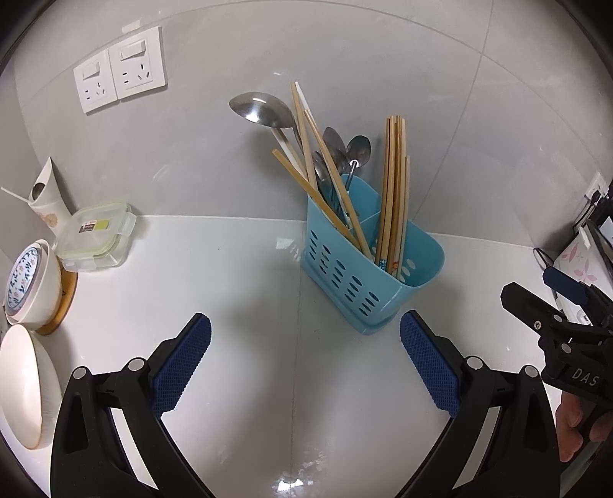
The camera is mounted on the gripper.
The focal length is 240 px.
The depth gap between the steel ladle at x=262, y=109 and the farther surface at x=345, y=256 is 6.9 centimetres.
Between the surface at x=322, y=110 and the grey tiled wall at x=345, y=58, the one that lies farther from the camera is the surface at x=322, y=110.
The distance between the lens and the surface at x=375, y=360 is 27.6 centimetres.
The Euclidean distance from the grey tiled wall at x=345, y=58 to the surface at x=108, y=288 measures 48.2 centimetres.
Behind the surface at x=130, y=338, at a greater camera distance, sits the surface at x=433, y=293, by 8.3 centimetres.
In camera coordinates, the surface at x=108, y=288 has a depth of 29.8 centimetres.
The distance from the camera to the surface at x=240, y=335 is 28.6 centimetres.
